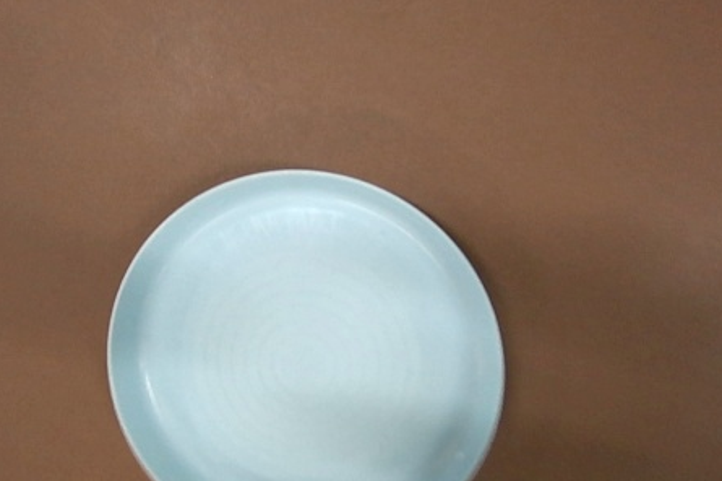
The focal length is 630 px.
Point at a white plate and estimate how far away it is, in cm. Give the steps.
Position in the image: (304, 340)
Opposite edges: (108, 368), (497, 325)
Size in the image = √((497 − 108)² + (368 − 325)²) = 391 px
Real size ≈ 18.3 cm
Distance = focal length × real size ÷ size in the image = 630 × 18.3 ÷ 391 = 29.5 cm
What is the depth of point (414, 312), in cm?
29.3
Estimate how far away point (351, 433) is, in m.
0.31
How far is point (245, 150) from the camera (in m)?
0.29
